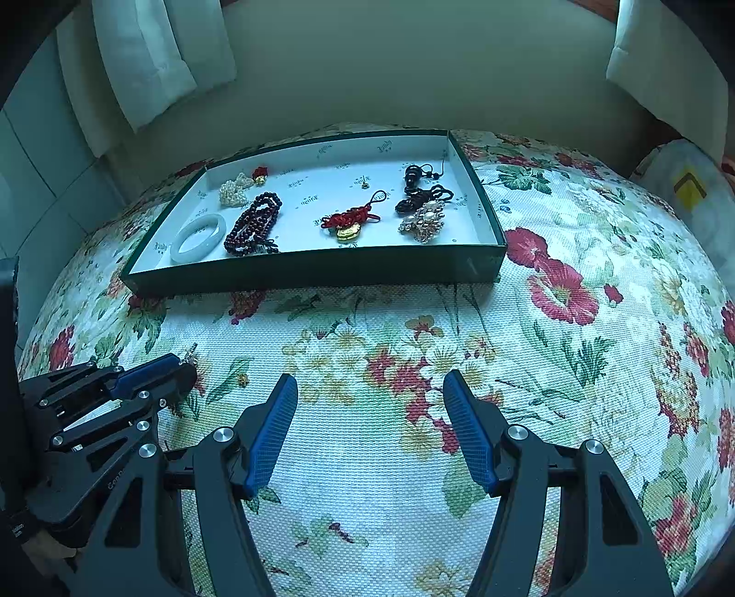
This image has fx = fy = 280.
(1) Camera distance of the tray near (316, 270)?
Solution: 17.9 cm
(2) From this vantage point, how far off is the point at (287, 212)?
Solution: 25.7 cm
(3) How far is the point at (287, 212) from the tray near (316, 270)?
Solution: 11.4 cm
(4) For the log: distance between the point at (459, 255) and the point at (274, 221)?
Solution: 17.4 cm
